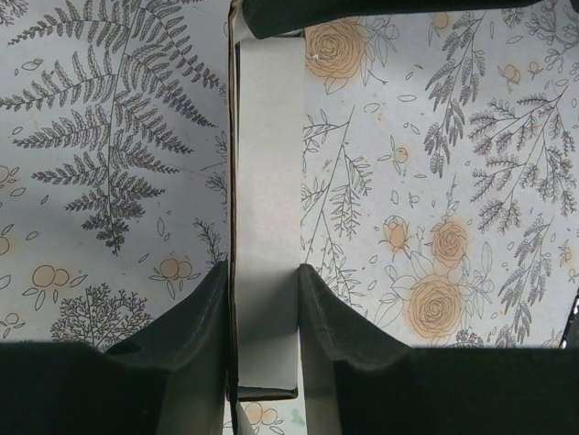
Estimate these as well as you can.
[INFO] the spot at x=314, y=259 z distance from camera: 22.8 cm
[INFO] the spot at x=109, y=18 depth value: 19.3 cm
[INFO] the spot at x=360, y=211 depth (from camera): 23.6 cm
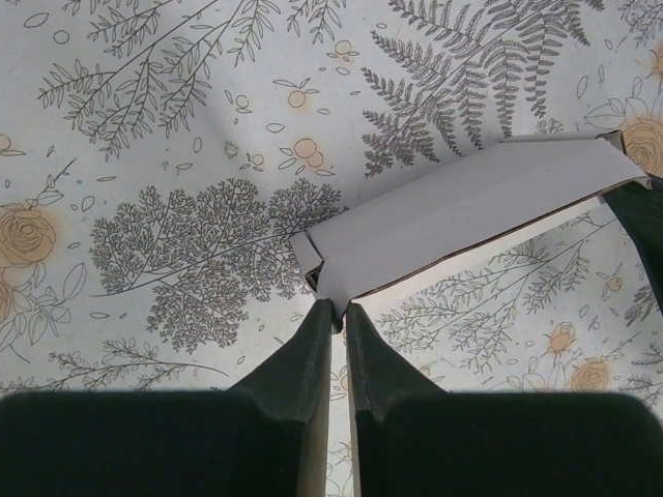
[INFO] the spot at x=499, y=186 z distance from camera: 16.9 cm
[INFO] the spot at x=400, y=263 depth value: 14.8 cm
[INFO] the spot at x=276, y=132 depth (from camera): 22.4 cm
